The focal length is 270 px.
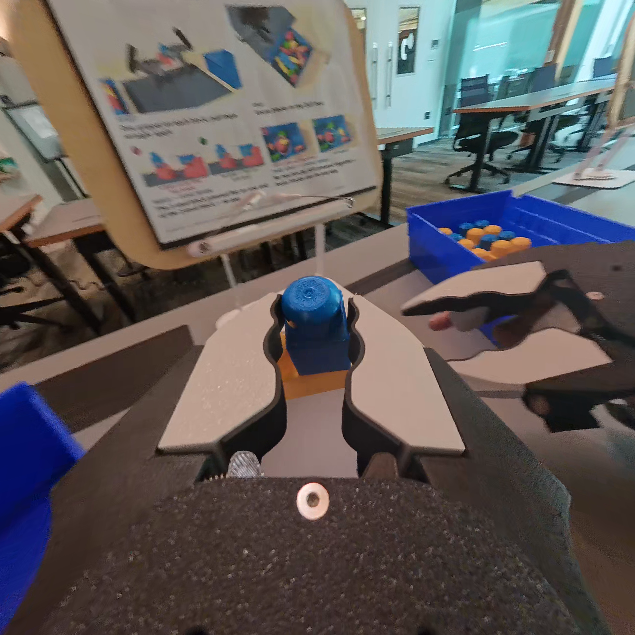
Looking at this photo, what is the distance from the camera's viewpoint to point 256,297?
506 mm

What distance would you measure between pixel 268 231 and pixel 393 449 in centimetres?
28.5

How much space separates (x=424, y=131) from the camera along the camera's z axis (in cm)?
185.7

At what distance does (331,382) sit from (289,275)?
0.415m

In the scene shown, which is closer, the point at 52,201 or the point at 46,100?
the point at 46,100

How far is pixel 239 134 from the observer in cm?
28.9

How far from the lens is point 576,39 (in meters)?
4.293

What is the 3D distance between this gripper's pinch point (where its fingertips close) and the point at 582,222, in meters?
0.490

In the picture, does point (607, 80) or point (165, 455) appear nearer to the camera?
point (165, 455)

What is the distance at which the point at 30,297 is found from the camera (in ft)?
7.319

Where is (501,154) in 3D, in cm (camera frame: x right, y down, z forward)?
(284.0, -251.3, 411.1)

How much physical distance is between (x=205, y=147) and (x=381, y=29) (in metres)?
5.940

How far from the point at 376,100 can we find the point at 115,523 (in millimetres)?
6109

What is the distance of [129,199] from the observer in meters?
0.262

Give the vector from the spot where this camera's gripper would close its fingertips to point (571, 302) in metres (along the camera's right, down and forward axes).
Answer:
(0.158, 0.000, 0.020)

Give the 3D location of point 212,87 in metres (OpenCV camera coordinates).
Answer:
(-0.107, -0.233, 0.270)

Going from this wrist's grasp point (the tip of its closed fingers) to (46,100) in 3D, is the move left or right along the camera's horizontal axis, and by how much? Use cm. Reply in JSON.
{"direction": "left", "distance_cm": 22.8}

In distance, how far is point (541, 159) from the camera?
3262mm

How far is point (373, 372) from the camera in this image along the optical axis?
0.271ft

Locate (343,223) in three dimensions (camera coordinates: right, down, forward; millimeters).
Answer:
(267, -958, 2704)

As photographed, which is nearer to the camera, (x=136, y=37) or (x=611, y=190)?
(x=136, y=37)

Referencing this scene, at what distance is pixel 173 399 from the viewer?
2.85 inches

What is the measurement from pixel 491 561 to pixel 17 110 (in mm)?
2791

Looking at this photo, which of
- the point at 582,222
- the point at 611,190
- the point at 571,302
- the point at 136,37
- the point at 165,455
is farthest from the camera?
the point at 611,190

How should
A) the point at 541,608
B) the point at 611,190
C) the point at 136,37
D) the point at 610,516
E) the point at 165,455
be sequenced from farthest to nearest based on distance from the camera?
the point at 611,190 > the point at 136,37 > the point at 610,516 > the point at 165,455 > the point at 541,608

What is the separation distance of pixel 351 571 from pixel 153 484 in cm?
4.1

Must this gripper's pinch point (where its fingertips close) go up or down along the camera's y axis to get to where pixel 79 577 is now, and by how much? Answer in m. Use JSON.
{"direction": "down", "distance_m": 0.051}
